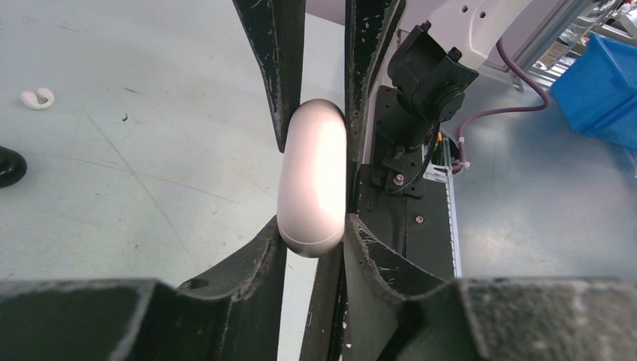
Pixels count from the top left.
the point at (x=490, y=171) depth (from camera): 47.1 centimetres
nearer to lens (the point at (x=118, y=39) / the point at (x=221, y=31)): the point at (x=118, y=39)
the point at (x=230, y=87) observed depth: 44.0 centimetres
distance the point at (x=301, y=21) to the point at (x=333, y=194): 7.9 centimetres
